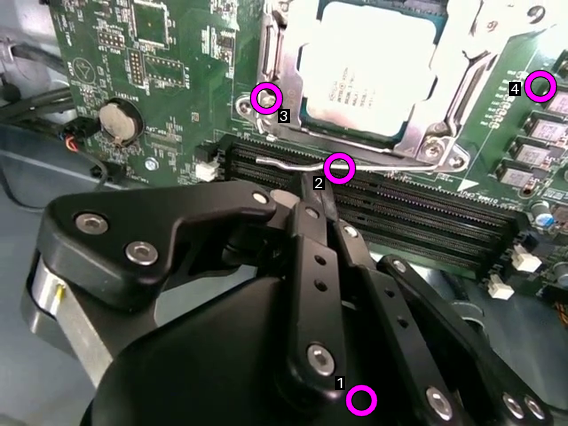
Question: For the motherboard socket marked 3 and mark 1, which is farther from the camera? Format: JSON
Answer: {"answer": "motherboard socket marked 3"}

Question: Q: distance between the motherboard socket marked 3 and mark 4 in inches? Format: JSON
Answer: {"answer_in": 4.0}

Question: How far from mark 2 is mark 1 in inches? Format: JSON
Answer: {"answer_in": 4.3}

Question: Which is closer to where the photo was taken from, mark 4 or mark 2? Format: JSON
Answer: {"answer": "mark 4"}

